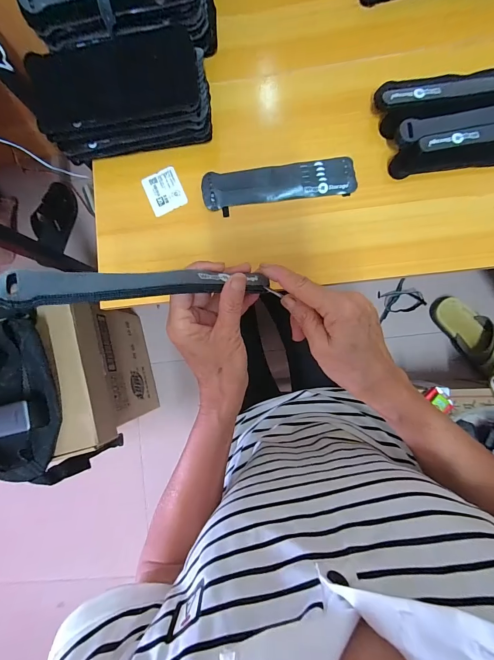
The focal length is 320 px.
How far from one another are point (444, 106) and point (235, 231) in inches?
11.32

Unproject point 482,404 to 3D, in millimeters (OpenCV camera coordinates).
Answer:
(512, 161, 686)

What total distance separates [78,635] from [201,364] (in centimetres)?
20.8

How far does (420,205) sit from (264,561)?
0.419m

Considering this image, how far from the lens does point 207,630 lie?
0.174 metres

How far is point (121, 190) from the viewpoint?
440 millimetres

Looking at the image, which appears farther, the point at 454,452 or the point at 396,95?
the point at 396,95

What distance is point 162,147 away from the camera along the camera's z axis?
43.9 centimetres

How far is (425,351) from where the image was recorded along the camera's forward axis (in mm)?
871

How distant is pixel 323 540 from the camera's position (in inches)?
8.09

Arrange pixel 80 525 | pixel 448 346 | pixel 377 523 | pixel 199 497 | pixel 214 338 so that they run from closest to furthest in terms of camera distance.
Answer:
pixel 377 523
pixel 214 338
pixel 199 497
pixel 448 346
pixel 80 525

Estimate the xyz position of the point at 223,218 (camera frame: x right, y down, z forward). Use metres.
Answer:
(-0.032, -0.151, 0.430)

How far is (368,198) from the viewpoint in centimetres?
41.0

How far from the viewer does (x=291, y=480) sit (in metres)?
0.277

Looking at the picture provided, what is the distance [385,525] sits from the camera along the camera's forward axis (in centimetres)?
20.5

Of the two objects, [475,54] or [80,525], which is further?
[80,525]

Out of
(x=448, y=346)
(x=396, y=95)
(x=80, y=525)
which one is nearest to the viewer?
(x=396, y=95)

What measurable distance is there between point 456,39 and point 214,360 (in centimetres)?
52.8

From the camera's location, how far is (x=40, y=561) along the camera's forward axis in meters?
1.246

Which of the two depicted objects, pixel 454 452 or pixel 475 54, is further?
pixel 475 54

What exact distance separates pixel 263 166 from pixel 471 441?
39.2 centimetres

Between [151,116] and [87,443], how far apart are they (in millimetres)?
527

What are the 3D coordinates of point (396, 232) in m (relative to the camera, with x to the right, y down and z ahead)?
(0.190, -0.124, 0.403)
